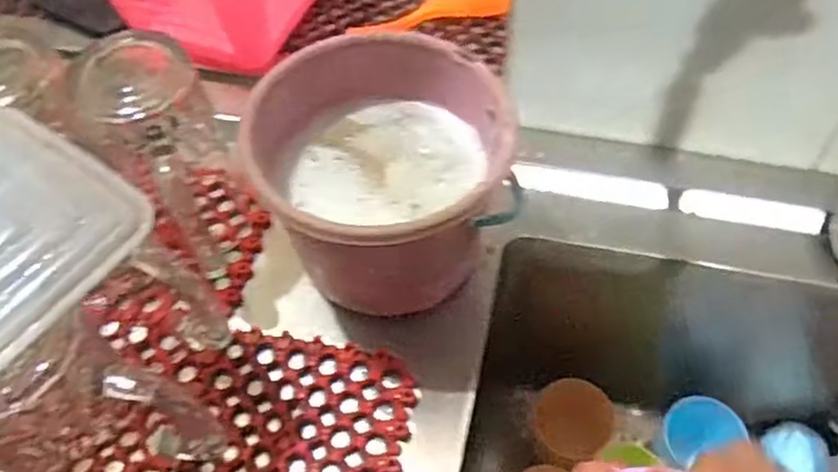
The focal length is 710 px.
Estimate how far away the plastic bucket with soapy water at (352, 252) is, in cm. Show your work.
Edges: (235, 147), (516, 147)
Physical size ≈ 20.3 cm
Apparent size = 516 - 235 = 281 px
Depth = focal length × physical size / apparent size = 710 × 20.3 / 281 = 51.3 cm
